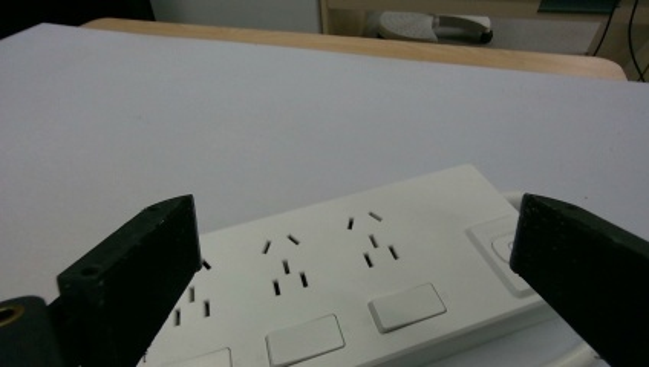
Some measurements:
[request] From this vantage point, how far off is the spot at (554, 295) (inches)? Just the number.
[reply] 3.2
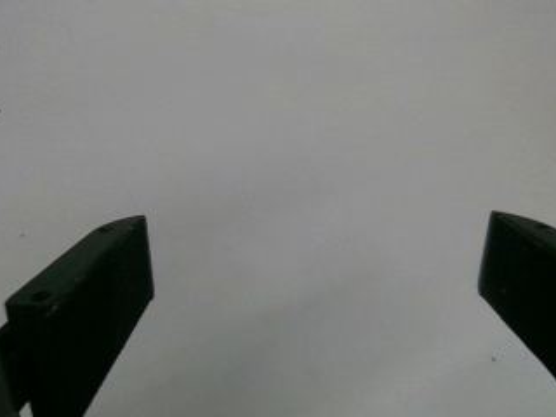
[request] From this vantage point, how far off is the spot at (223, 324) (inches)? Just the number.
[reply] 6.2
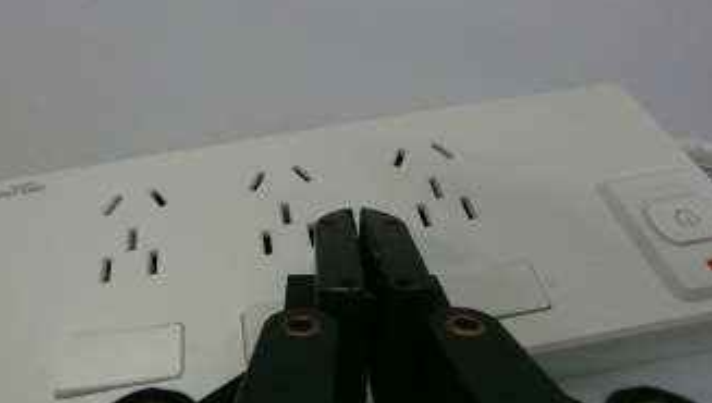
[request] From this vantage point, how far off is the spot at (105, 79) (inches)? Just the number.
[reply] 8.5
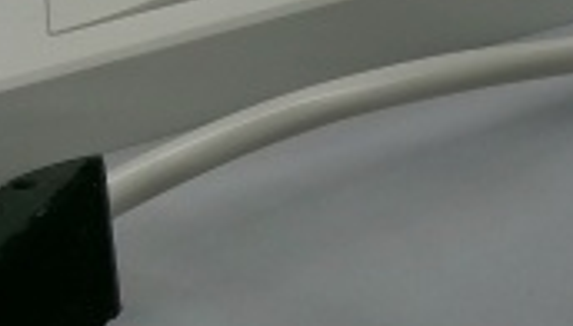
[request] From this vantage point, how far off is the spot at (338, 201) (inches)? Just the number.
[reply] 5.4
